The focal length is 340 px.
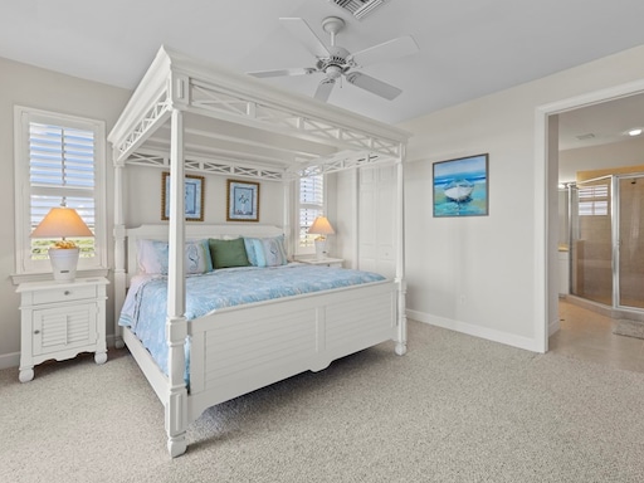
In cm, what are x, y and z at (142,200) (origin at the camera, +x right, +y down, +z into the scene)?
(-201, -47, 399)

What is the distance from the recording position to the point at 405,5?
87.6 inches

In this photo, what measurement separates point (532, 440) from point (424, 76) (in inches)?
125

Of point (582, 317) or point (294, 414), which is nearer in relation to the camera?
point (294, 414)

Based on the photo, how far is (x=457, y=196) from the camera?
402 centimetres

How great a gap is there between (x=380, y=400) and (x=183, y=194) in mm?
1965

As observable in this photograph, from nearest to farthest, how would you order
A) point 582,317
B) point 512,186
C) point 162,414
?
1. point 162,414
2. point 512,186
3. point 582,317

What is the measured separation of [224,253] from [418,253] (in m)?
2.50

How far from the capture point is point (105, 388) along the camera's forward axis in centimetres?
281

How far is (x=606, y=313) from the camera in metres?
4.71

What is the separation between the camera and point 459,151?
403 centimetres

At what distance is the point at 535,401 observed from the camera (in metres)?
2.35

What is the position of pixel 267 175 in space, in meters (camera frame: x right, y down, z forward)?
(-0.76, -0.95, 4.86)

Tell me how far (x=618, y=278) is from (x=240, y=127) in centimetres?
592

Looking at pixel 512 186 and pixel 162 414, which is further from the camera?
pixel 512 186

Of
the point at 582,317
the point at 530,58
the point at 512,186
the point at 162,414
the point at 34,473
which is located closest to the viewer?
the point at 34,473

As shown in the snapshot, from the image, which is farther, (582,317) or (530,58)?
(582,317)

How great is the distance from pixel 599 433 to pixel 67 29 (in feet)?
15.4

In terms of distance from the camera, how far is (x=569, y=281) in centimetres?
559

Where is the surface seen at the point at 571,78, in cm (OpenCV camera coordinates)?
(242, -158, 304)

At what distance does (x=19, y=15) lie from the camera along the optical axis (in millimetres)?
2606

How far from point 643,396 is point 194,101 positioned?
3.79 m

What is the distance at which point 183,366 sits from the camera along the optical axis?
2.06m
